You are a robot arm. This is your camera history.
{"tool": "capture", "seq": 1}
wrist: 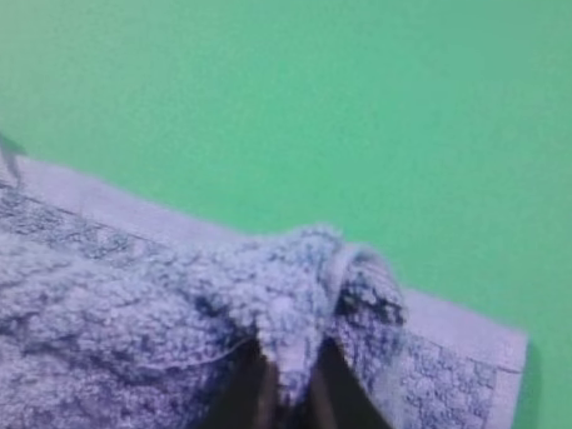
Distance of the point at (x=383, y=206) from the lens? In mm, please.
225
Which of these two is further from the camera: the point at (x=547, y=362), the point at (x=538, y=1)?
point at (x=538, y=1)
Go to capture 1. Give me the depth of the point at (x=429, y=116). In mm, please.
235
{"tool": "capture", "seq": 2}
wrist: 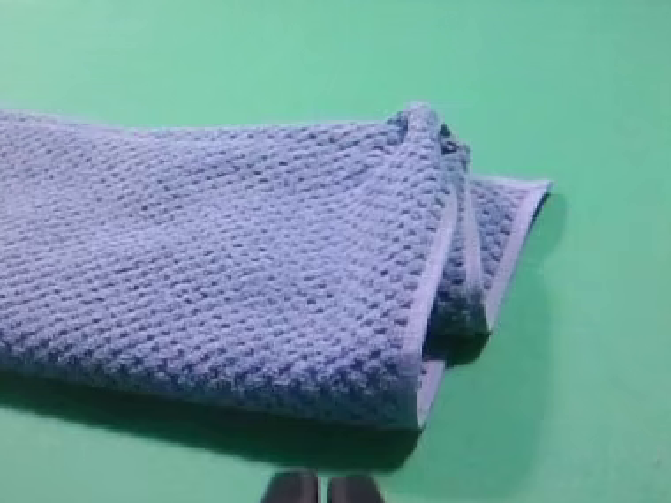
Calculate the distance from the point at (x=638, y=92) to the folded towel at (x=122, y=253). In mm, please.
305
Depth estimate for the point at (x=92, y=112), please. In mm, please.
688
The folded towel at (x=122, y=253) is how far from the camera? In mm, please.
449
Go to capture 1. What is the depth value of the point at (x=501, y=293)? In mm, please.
219
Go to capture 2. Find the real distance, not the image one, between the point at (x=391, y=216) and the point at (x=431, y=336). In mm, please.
51
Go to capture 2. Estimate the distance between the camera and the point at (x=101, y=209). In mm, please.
494
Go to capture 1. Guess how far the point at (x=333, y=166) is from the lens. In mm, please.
227
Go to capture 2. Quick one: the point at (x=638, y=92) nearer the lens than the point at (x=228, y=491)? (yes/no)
no
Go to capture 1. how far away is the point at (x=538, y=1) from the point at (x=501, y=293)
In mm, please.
98
